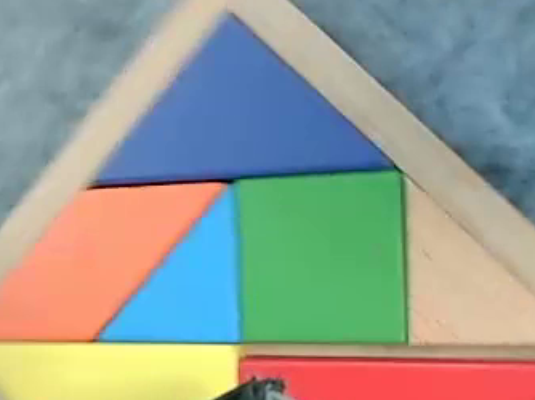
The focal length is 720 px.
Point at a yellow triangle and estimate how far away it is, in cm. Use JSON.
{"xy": [98, 399], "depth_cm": 16.7}
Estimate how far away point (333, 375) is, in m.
0.153
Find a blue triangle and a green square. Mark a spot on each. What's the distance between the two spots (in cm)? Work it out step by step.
Blue triangle: pixel (237, 114), depth: about 15.4 cm
Green square: pixel (322, 277), depth: about 15.1 cm
Difference in the image plane: about 3.9 cm
Depth difference = 15.4 - 15.1 = 0.3 cm
Distance = sqrt(difference in the image plane^2 + depth difference^2) = sqrt(3.9^2 + 0.3^2) = 3.9 cm
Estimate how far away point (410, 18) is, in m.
0.151
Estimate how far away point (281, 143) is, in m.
0.152
